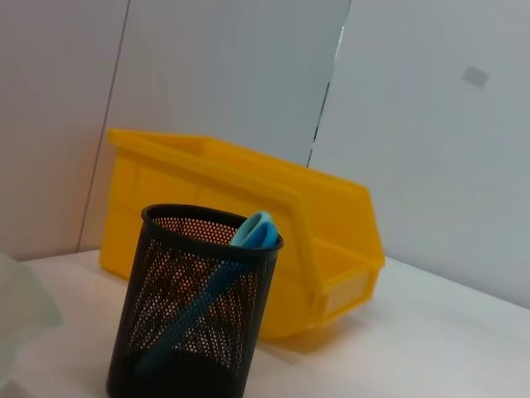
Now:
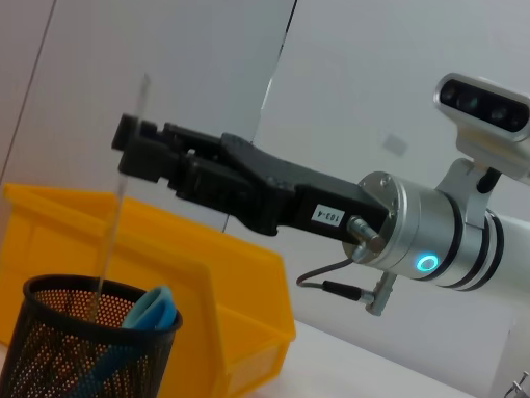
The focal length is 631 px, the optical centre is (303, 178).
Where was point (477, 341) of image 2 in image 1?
out of view
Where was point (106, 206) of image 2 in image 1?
[199, 148]
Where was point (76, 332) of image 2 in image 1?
[192, 249]
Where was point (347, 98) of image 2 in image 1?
[424, 31]
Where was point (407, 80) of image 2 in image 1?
[487, 7]
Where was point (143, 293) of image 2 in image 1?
[245, 219]
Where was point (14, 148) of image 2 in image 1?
[113, 96]
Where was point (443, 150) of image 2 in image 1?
[527, 77]
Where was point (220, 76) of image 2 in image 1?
[296, 17]
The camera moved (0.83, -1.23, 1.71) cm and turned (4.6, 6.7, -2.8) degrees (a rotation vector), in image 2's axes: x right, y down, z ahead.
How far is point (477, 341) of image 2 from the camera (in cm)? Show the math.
In image 1: out of view, so can't triangulate
Depth ≈ 79.2 cm
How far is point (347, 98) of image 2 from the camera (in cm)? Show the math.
In image 1: (424, 31)
Lens distortion: small
Without the rotation = (424, 31) rotated by (-4.6, -6.7, 2.8) degrees = (353, 90)
Shift in y = 90 - 98 = -8 px, too small to triangulate
Depth ≈ 85.8 cm
